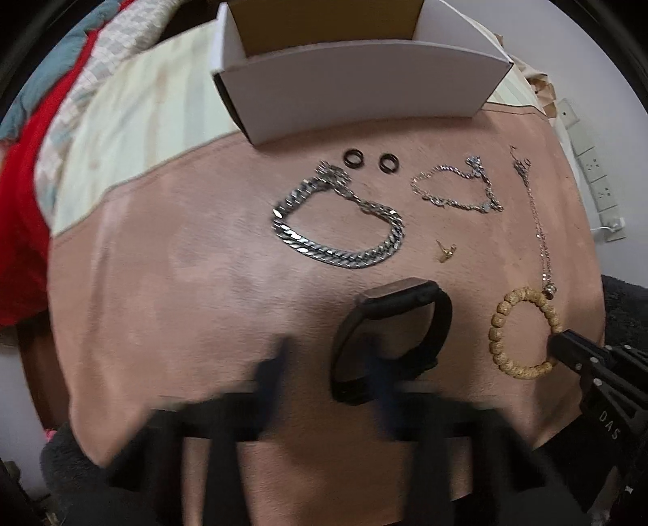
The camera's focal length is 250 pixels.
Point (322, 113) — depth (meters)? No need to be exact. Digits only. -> 0.13
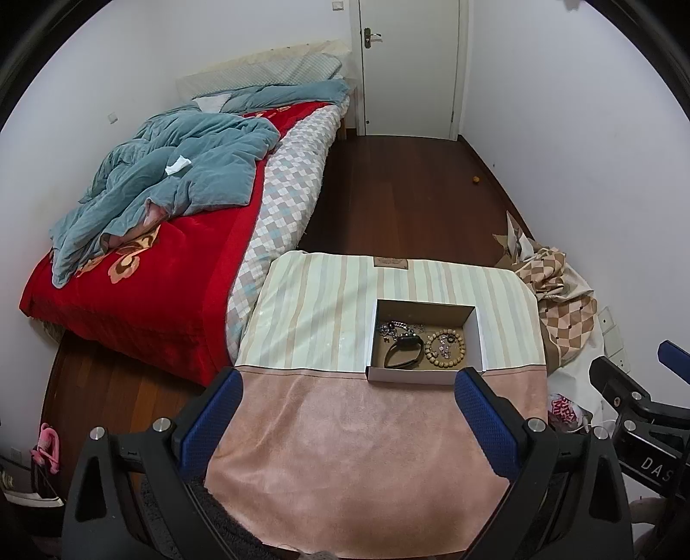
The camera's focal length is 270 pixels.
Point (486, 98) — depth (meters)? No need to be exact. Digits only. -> 1.31
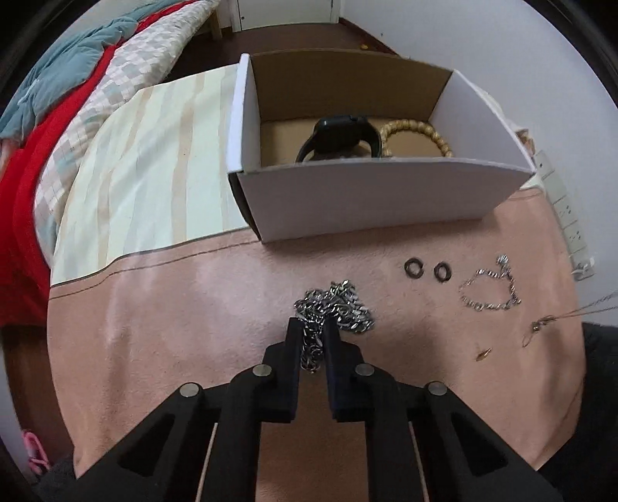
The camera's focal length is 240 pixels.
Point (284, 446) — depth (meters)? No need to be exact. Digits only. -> 0.11
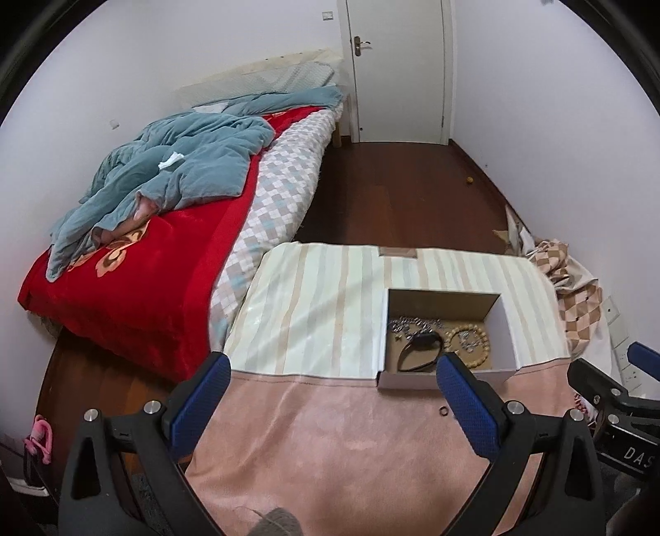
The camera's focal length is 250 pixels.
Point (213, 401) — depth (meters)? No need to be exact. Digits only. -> 0.08
